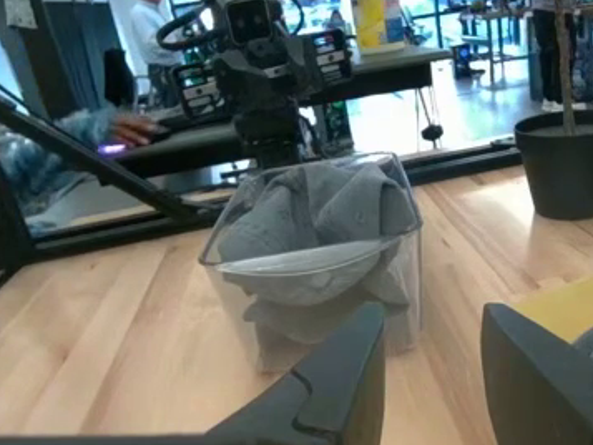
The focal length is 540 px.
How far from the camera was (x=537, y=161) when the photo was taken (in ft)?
1.780

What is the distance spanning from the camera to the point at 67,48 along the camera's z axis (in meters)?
4.984

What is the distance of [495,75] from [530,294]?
4949 millimetres

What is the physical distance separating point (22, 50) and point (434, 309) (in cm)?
530.7

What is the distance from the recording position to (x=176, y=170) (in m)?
1.096

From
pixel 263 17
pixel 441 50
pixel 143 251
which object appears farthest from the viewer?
pixel 441 50

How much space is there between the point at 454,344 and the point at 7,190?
2.058 ft

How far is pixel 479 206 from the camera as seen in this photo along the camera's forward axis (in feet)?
2.128

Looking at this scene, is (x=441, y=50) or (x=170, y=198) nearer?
(x=170, y=198)

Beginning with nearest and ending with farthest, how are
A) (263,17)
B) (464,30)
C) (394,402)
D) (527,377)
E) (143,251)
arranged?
(527,377) → (394,402) → (263,17) → (143,251) → (464,30)

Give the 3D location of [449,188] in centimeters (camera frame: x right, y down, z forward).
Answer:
(21.5, -4.8, 73.3)

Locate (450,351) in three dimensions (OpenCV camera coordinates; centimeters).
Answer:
(11.6, 9.7, 39.0)

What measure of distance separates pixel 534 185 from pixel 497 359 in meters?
0.536

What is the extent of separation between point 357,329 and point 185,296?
1.686 feet

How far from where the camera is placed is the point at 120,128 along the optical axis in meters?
1.127

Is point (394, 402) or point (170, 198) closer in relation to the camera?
point (394, 402)

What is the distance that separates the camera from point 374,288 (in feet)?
1.227

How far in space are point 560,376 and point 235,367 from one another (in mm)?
389

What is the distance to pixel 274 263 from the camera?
366 mm

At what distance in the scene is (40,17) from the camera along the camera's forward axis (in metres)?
4.890

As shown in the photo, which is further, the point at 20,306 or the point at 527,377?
the point at 20,306

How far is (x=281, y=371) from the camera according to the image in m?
0.420

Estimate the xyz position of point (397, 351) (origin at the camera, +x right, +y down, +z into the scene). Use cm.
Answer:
(7.8, 9.9, 40.6)
